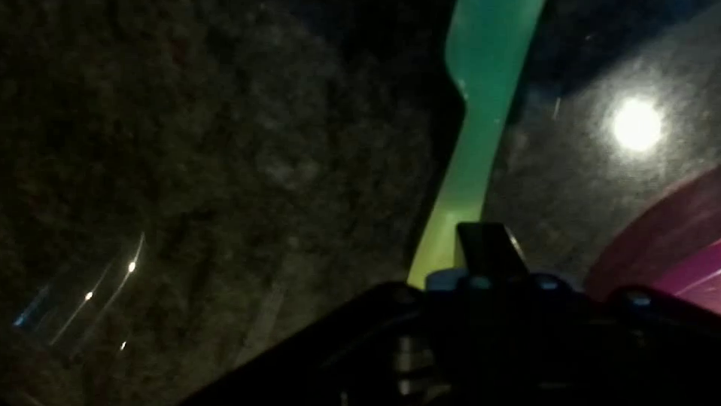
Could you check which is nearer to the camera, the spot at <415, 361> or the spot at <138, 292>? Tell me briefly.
The spot at <415, 361> is nearer the lens.

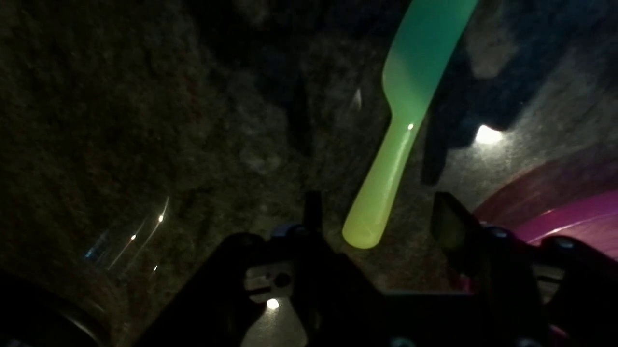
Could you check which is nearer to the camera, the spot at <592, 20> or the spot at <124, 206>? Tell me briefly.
The spot at <592, 20> is nearer the lens.

